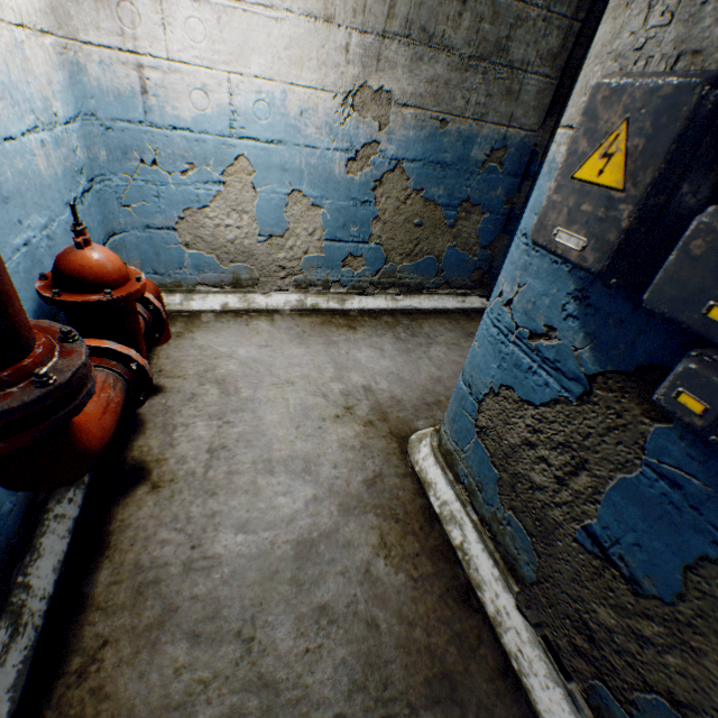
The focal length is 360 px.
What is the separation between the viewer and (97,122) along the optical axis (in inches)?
81.8

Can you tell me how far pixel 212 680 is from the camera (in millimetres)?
1151

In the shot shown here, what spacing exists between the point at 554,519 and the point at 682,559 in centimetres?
37

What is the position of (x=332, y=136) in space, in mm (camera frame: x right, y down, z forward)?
(-186, -1569, 2529)

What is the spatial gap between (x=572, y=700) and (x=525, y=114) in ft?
11.5

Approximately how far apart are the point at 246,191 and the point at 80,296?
1.56 metres

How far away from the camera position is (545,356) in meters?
1.19

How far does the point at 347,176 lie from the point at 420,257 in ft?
3.25

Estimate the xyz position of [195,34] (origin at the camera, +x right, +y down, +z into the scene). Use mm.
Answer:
(-924, -1839, 2033)

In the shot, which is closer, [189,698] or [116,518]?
[189,698]

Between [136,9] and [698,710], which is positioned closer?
[698,710]

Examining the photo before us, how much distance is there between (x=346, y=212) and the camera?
2871mm

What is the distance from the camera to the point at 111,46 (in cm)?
196

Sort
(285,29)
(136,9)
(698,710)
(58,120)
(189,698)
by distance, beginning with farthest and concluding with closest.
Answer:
(285,29), (136,9), (58,120), (189,698), (698,710)

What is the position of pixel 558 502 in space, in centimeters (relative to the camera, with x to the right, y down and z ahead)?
(65, 47, 117)

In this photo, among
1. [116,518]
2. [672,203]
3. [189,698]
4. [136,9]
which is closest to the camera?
[672,203]

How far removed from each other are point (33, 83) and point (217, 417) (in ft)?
5.46

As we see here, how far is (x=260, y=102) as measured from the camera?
7.54ft

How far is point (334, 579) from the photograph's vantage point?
4.75 ft

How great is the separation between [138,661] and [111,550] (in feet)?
1.39

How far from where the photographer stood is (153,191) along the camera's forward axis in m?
2.41

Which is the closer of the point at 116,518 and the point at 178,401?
the point at 116,518

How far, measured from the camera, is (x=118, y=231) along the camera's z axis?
241cm
